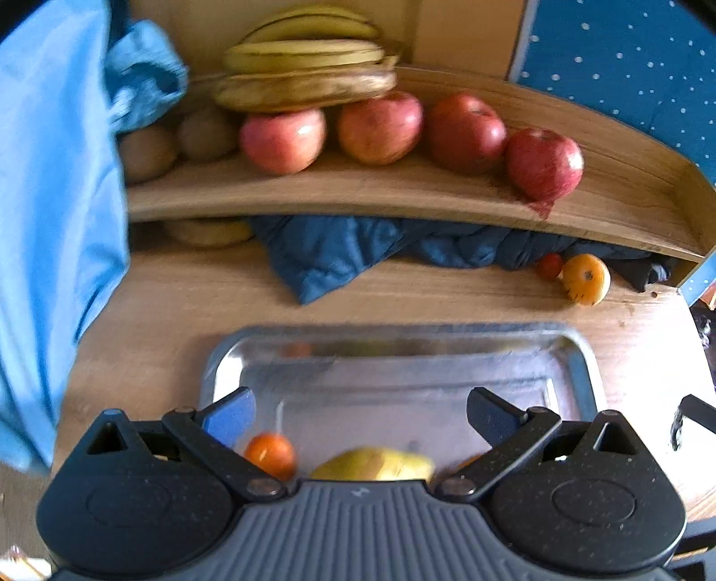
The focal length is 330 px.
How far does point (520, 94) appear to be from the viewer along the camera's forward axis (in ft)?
0.75

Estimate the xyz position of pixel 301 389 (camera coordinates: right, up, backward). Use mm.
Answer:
(-41, -55, -219)

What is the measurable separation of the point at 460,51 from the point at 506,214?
0.503 feet

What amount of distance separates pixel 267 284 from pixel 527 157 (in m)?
0.23

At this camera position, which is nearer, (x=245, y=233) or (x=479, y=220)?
(x=479, y=220)

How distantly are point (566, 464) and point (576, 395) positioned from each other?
0.21 m

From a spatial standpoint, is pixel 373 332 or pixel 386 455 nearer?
pixel 386 455

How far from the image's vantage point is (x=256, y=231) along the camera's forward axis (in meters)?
0.27

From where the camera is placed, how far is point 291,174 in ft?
0.78

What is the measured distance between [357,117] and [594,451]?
235 mm

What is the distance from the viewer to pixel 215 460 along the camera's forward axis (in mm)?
67

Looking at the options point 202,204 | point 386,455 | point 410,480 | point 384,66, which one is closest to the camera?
point 410,480

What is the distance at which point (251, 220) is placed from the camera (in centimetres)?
26.5

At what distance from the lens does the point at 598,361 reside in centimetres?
23.7

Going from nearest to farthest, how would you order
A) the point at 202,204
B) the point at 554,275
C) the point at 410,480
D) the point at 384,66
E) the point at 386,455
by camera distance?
the point at 410,480 < the point at 386,455 < the point at 384,66 < the point at 202,204 < the point at 554,275

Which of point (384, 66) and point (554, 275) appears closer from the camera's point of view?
point (384, 66)

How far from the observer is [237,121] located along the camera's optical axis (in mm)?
223

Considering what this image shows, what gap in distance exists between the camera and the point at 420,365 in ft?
0.76

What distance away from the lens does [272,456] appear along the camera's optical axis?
0.568ft

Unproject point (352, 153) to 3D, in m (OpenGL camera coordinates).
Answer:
(-0.007, 0.119, -0.233)

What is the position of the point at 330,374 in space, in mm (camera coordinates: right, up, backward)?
(-21, -45, -226)

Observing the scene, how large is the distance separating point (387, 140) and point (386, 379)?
0.17m

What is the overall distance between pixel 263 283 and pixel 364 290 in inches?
3.31
